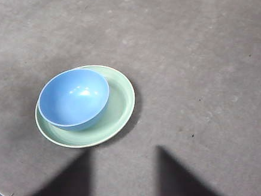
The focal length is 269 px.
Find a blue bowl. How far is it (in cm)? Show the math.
Pixel: (74, 98)
Edges: (39, 99), (107, 99)
Apparent size = 107 − 39 = 68 px
Actual size ≈ 12.9 cm
Depth = focal length × actual size / apparent size = 269 × 12.9 / 68 = 51.0 cm
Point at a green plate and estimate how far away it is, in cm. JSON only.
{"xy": [119, 105], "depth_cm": 54.0}
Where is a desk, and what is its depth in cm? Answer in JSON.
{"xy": [195, 56], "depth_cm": 60.8}
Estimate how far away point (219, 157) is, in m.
0.458
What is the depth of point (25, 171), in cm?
48.5
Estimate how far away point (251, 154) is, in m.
0.454
